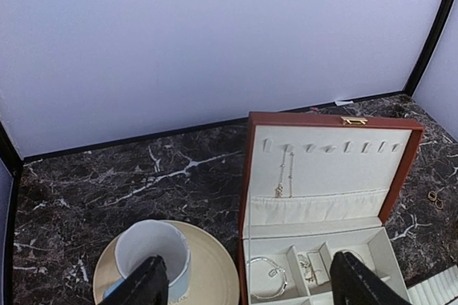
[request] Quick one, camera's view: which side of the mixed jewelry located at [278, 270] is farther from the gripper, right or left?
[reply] Right.
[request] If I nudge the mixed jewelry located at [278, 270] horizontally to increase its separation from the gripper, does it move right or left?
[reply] Right.
